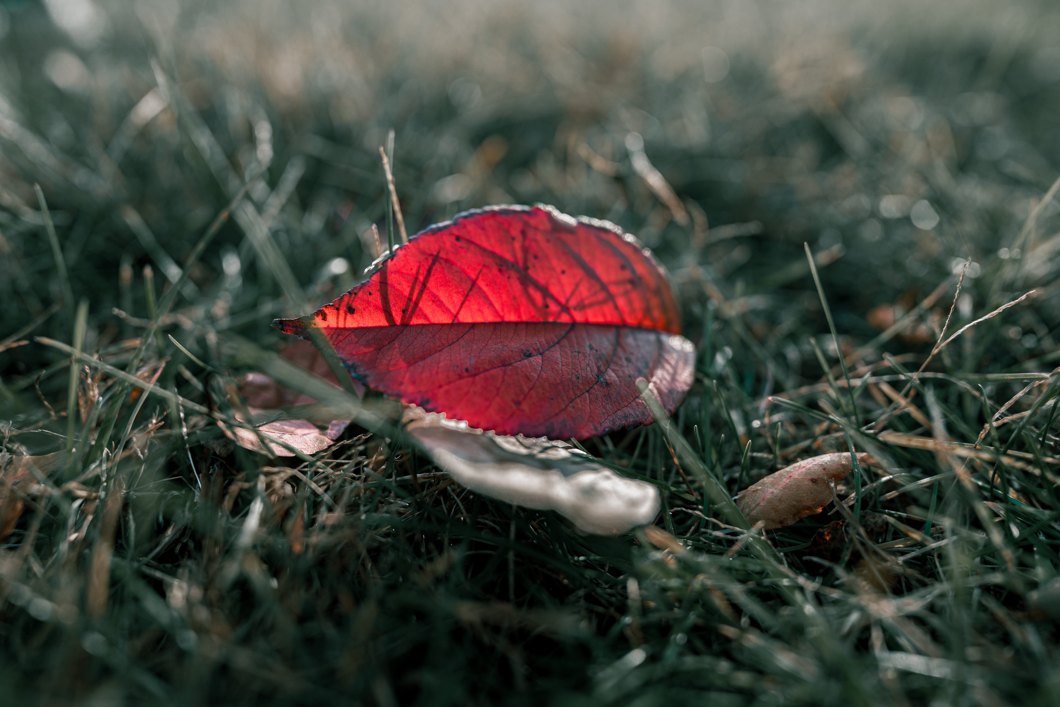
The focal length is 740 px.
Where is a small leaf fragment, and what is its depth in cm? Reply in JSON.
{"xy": [795, 490], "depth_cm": 11.3}
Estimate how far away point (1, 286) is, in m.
0.16
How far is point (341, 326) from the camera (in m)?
0.11
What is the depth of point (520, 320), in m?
0.12
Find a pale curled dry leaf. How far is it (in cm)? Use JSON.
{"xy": [535, 474], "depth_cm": 9.5}
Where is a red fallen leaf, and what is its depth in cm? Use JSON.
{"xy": [515, 324], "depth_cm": 11.8}
